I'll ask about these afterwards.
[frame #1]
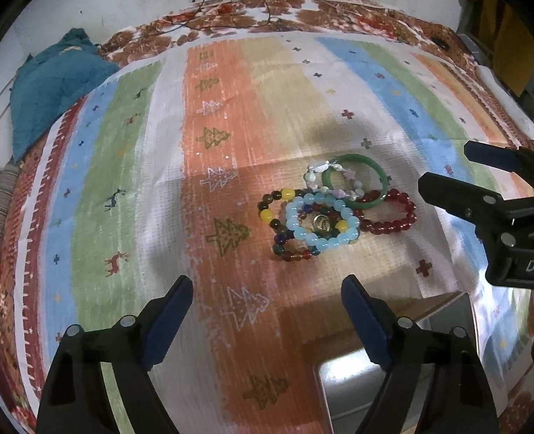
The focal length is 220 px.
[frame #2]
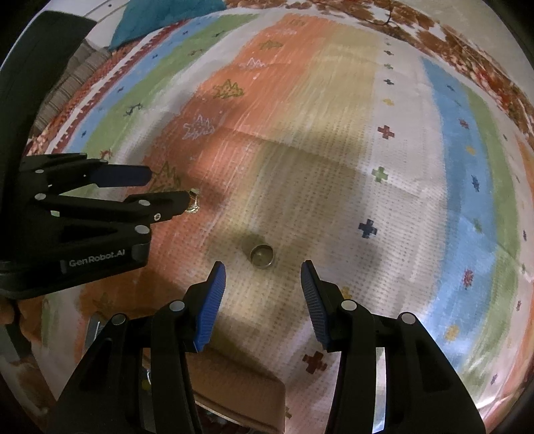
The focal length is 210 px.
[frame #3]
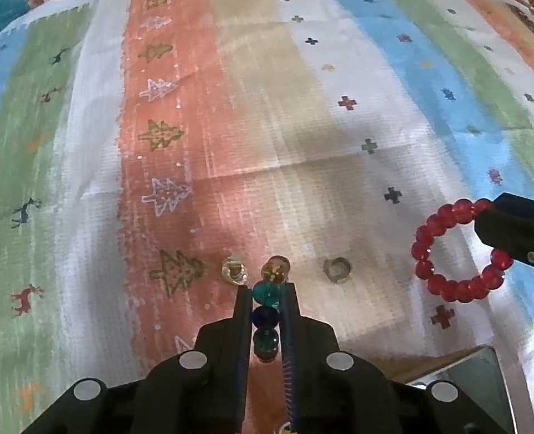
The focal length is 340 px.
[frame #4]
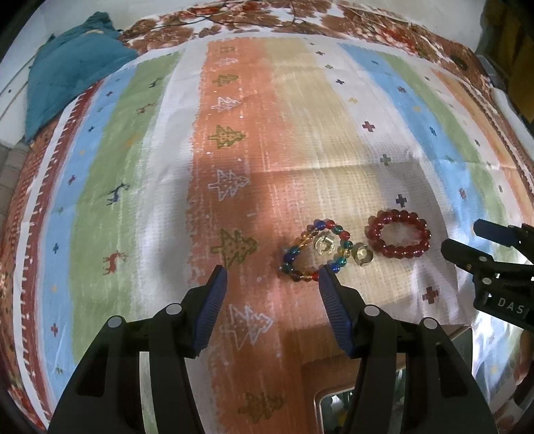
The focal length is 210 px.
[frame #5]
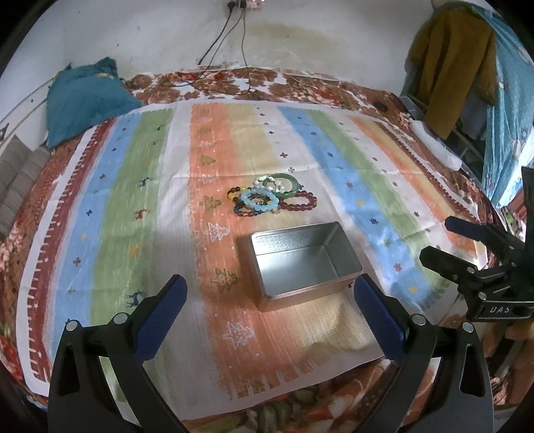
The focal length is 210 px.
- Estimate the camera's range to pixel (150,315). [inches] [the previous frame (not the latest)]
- 6.2 in
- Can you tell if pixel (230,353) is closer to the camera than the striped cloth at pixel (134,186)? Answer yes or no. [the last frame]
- Yes
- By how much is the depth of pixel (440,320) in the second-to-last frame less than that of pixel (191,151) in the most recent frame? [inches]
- 11.9 in
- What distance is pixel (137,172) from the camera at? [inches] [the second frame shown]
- 5.8 in
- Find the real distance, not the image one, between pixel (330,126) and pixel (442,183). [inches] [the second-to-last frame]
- 7.1 in
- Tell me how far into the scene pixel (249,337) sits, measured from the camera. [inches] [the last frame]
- 9.3 in
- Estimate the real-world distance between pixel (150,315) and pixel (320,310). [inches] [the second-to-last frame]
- 6.1 in
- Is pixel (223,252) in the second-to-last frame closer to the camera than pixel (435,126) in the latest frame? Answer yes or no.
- Yes
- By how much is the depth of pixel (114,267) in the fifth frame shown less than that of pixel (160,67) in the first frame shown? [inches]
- 4.1 in
